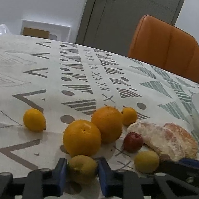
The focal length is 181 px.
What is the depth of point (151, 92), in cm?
35.1
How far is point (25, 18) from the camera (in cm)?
140.7
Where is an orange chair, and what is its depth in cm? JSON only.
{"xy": [168, 49], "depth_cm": 75.6}
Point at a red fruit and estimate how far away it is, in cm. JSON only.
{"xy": [133, 141], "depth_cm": 20.4}
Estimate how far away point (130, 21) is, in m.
1.473
